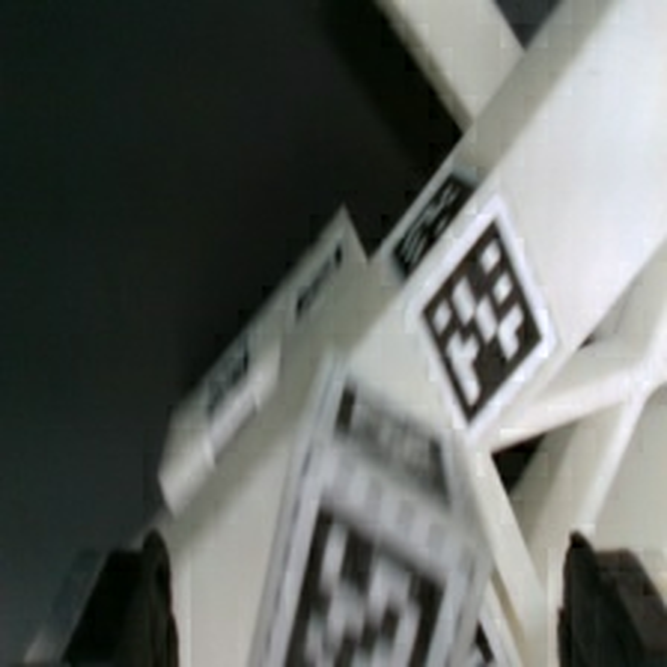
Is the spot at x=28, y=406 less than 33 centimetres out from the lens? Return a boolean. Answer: True
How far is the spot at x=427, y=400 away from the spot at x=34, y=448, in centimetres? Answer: 17.9 centimetres
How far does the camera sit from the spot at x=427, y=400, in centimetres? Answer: 11.0 centimetres
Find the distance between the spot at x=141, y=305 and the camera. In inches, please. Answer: 7.7 inches
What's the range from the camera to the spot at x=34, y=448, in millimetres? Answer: 203 millimetres
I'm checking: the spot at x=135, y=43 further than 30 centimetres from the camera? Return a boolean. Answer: False
